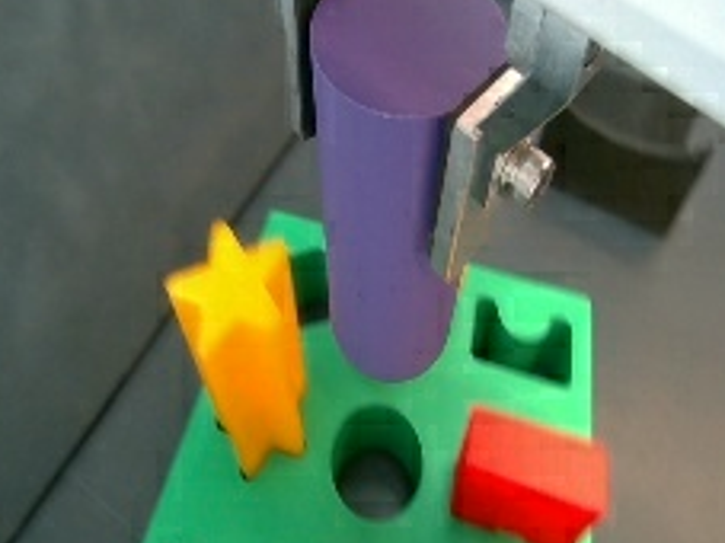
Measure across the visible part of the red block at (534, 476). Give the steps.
Real span ≈ 5.1 cm
Opposite edges: (517, 536), (549, 429)
Span in the image = √((549 − 517)² + (536 − 429)²) = 112 px
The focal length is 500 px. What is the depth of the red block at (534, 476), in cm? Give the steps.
Depth = focal length × real span ÷ span in the image = 500 × 5.1 ÷ 112 = 22.8 cm
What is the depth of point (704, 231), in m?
0.420
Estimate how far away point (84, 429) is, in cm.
34.3
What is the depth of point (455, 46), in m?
0.132
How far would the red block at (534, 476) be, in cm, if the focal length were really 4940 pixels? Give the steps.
Depth = focal length × real span ÷ span in the image = 4940 × 5.1 ÷ 112 = 224.9 cm
